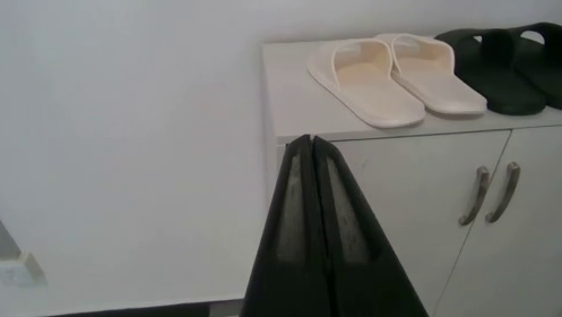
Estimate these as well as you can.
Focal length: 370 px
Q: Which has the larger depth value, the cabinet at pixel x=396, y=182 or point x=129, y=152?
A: point x=129, y=152
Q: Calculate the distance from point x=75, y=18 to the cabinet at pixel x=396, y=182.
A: 0.453m
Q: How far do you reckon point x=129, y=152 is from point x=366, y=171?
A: 0.413m
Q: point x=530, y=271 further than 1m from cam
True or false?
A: false
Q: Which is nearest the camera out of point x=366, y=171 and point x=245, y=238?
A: point x=366, y=171
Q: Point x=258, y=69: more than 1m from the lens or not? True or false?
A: false
